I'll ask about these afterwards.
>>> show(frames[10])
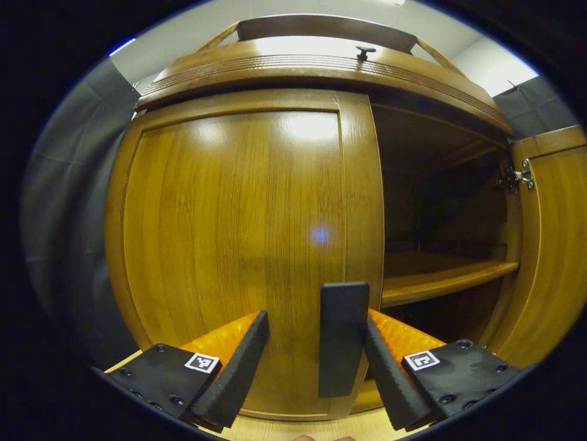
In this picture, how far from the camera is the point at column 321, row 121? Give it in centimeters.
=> Roughly 14.7 cm.
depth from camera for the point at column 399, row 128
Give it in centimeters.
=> Roughly 19.3 cm.
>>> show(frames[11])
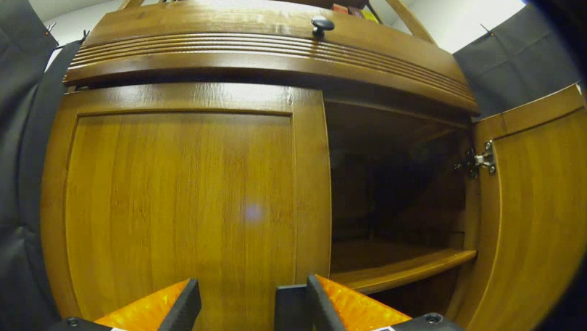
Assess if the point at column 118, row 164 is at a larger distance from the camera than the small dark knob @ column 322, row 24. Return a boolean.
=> False
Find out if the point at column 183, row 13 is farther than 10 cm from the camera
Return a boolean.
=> True
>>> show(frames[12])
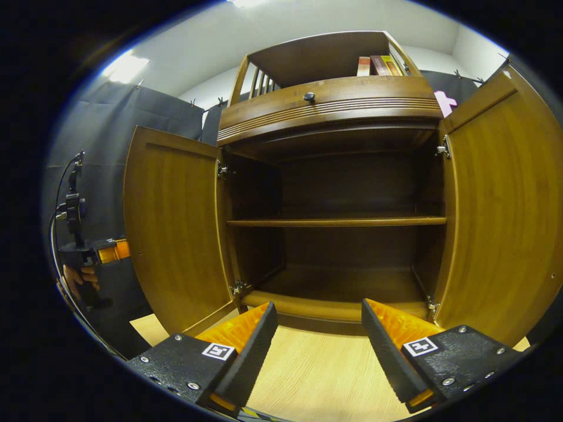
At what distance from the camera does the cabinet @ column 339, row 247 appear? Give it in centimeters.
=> Roughly 76.0 cm.
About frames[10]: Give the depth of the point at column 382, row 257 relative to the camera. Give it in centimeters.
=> Roughly 14.1 cm.
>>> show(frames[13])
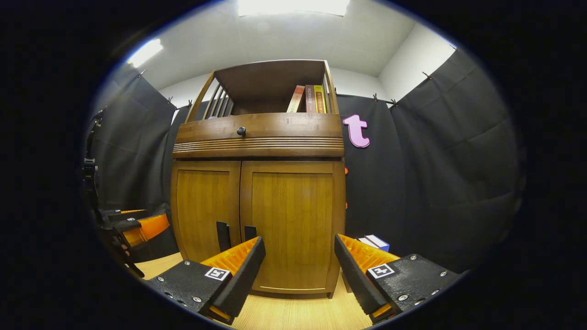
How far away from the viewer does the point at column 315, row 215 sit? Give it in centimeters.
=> Roughly 36.3 cm.
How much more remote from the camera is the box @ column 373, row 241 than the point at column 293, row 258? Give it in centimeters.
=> Roughly 10.2 cm.
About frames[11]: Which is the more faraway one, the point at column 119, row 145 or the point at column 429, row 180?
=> The point at column 429, row 180.
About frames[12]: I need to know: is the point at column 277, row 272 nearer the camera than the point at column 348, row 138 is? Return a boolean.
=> False
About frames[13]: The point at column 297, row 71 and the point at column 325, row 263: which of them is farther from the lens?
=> The point at column 297, row 71.
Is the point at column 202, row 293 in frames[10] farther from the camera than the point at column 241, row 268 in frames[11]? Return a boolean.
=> False
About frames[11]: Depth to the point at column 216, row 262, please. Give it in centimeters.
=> Roughly 16.2 cm.
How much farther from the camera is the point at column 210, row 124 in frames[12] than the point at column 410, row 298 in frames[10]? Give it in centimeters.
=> 112.2 cm.
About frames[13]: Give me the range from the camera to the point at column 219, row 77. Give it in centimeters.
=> Roughly 62.9 cm.
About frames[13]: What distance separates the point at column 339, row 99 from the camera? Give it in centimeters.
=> Roughly 106.6 cm.
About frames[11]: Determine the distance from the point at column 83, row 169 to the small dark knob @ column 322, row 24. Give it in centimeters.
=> Roughly 29.7 cm.
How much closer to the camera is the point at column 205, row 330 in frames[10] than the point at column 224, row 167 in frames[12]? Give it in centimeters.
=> 38.8 cm.
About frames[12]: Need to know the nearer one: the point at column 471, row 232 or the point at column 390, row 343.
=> The point at column 390, row 343.
